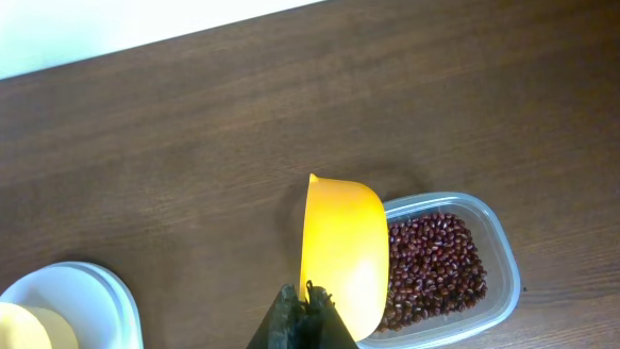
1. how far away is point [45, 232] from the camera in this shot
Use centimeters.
About 38.9 centimeters
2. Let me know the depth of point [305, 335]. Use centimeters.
About 7.3 centimeters
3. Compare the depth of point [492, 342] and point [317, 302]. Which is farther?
Point [492, 342]
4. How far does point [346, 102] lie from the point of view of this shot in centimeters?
About 41.4 centimeters
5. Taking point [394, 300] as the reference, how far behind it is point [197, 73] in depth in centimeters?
About 12.1 centimeters
